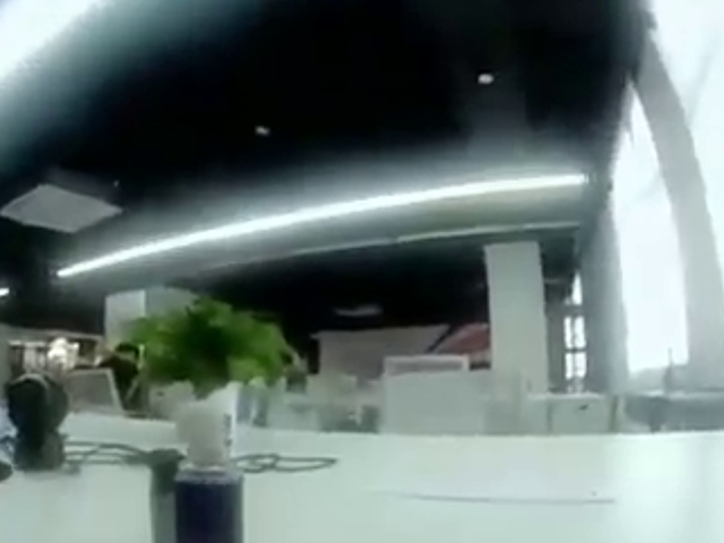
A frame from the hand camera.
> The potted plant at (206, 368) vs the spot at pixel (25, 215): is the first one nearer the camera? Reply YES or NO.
YES.
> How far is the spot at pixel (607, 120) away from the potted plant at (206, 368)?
3.56 metres.
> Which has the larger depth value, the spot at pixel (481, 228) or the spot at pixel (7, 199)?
The spot at pixel (481, 228).
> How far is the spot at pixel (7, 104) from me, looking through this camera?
2.33 metres.
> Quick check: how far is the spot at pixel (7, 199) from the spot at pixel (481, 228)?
4.57 metres.
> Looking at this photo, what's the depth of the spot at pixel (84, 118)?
2.70 metres.
